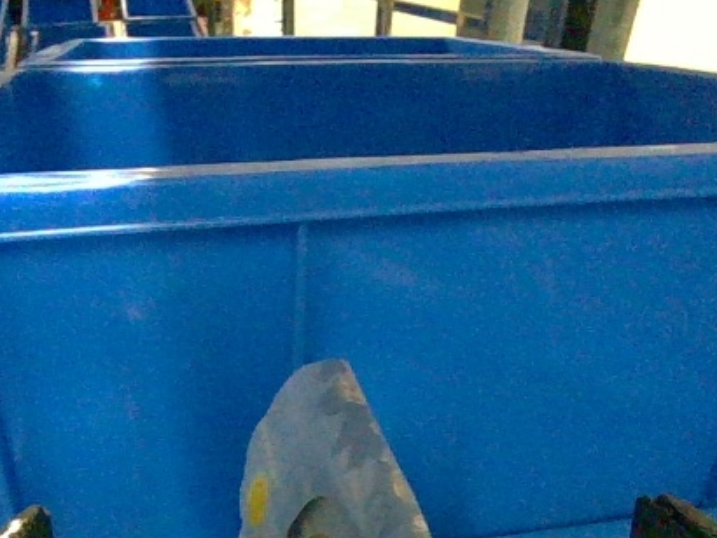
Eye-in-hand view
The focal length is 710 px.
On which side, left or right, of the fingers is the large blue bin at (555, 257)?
Right.

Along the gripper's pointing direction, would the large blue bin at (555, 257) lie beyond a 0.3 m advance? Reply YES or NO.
NO.

